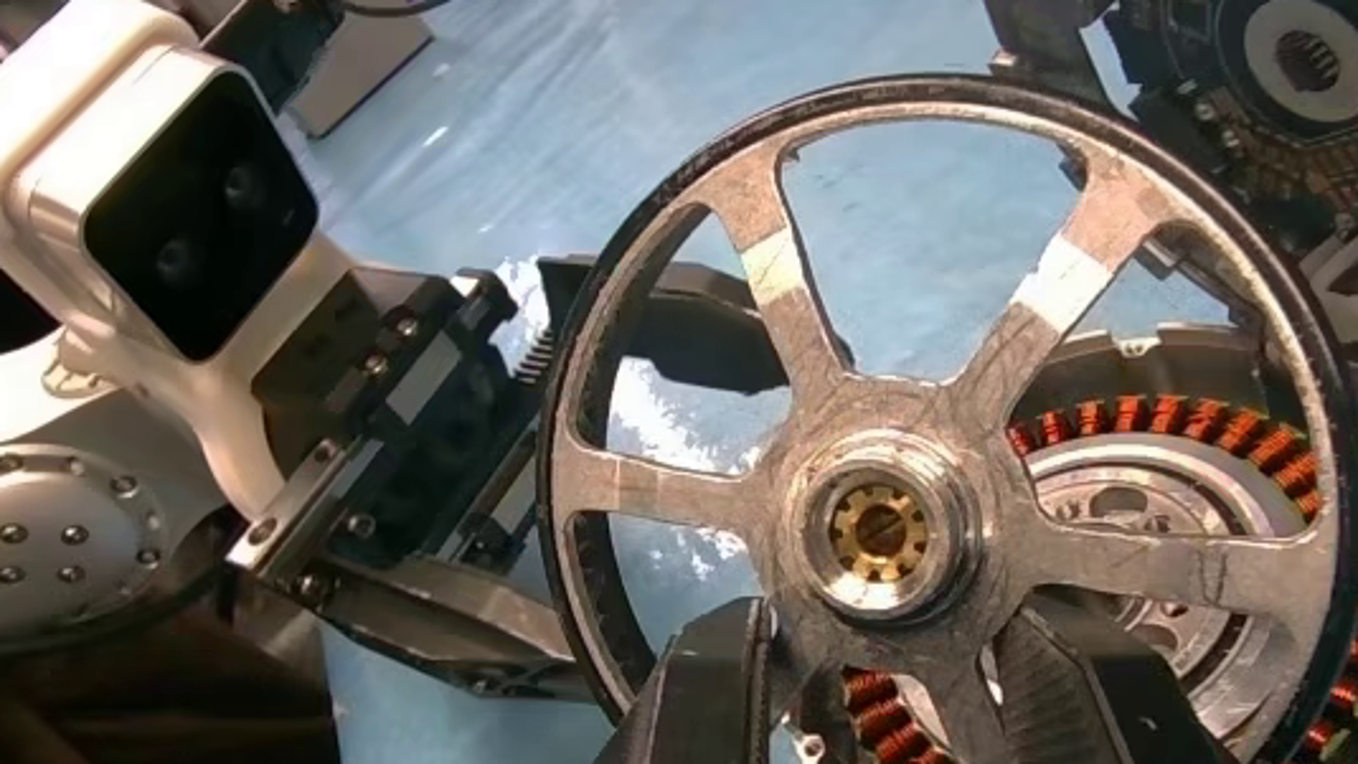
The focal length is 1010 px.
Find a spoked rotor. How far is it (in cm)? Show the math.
Position in the image: (892, 524)
Edge pixels: (584, 663), (1307, 294)
Span in the image = √((1307 - 584)² + (663 - 294)²) = 812 px
Actual span ≈ 8.2 cm
Depth = focal length × actual span / span in the image = 1010 × 8.2 / 812 = 10.2 cm
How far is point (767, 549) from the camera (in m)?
0.101
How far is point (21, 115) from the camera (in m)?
0.144
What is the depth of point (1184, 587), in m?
0.092
